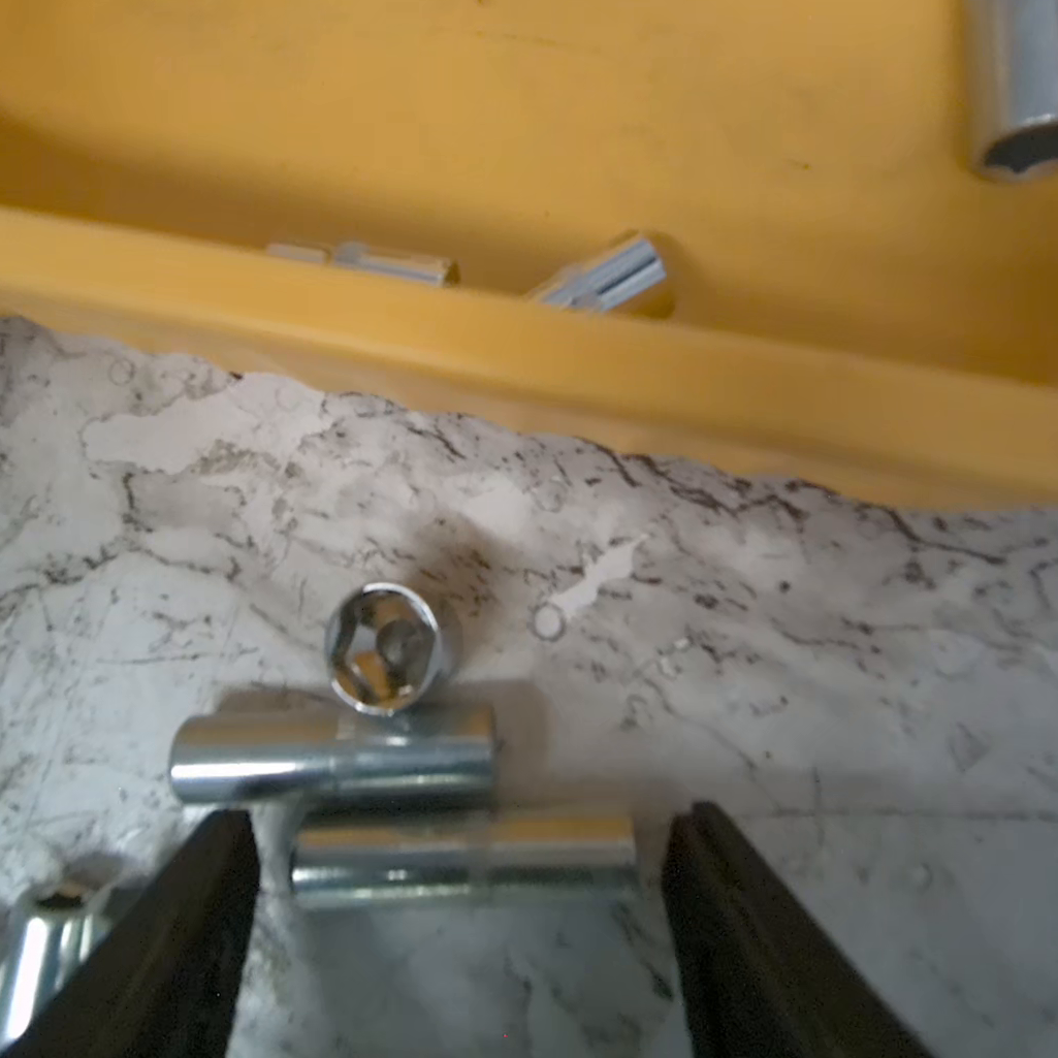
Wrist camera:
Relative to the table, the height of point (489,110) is 0 inches.
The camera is 4 inches above the table.
